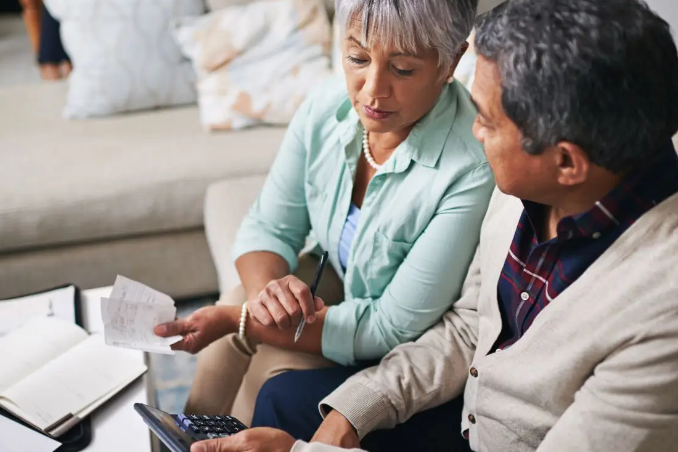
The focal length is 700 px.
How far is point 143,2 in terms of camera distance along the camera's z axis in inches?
94.6

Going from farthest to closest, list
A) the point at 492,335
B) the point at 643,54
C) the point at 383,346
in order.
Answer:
1. the point at 383,346
2. the point at 492,335
3. the point at 643,54

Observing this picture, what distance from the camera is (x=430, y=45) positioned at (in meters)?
1.11

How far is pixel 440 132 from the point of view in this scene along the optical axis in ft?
4.03

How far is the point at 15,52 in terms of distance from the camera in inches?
174

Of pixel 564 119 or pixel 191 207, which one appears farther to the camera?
pixel 191 207

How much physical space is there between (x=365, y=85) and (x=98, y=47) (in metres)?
1.52

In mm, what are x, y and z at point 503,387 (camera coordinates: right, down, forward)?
(235, 230, 1000)

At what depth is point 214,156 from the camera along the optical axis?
2173mm

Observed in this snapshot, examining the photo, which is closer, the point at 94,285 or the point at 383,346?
the point at 383,346

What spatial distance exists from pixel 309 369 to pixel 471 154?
503mm

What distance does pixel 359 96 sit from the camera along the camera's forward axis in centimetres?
119

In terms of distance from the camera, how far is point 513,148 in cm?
88

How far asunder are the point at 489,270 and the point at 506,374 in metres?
0.18

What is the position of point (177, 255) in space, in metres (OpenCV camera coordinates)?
(-0.50, 0.09, 2.17)

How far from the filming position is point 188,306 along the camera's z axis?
2.25 metres

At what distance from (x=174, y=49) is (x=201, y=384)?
145 centimetres

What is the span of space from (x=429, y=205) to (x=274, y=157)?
107 centimetres

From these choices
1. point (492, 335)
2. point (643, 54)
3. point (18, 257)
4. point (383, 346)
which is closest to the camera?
point (643, 54)

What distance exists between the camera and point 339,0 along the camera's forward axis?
3.80 feet

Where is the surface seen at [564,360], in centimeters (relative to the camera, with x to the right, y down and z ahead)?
(29, 17, 89)

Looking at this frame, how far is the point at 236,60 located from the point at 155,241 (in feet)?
2.28

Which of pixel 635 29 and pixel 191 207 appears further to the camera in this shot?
pixel 191 207
